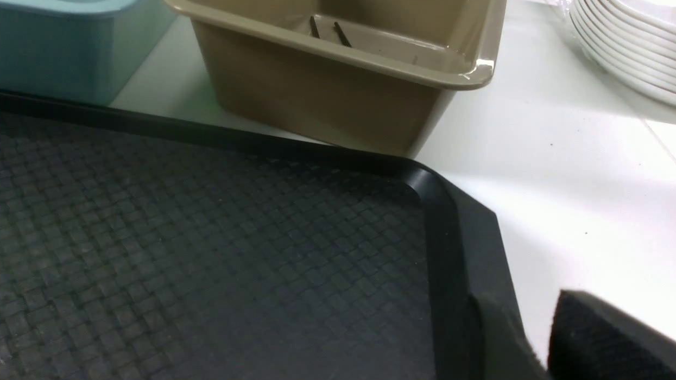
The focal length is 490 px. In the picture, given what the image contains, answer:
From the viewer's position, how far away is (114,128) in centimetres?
35.3

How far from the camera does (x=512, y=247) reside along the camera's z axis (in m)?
0.317

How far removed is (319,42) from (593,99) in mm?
334

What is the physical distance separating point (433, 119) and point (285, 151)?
0.107m

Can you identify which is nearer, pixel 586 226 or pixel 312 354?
pixel 312 354

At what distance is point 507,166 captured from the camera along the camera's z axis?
389 millimetres

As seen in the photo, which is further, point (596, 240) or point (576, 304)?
point (596, 240)

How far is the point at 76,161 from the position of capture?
325mm

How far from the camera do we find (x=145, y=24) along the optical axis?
1.326 feet

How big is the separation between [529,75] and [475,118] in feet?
0.422

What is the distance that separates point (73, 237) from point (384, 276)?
0.174 meters

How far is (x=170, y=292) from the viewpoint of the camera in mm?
255

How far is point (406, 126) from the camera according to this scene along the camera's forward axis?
344 millimetres

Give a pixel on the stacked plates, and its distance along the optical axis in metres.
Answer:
(633,45), 0.493 metres

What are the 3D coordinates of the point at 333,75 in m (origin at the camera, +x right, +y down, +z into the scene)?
(-0.003, -0.076, 0.328)

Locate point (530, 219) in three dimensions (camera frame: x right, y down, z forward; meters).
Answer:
(0.135, 0.021, 0.342)

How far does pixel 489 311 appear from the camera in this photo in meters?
0.098

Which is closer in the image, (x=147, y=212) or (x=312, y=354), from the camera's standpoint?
(x=312, y=354)
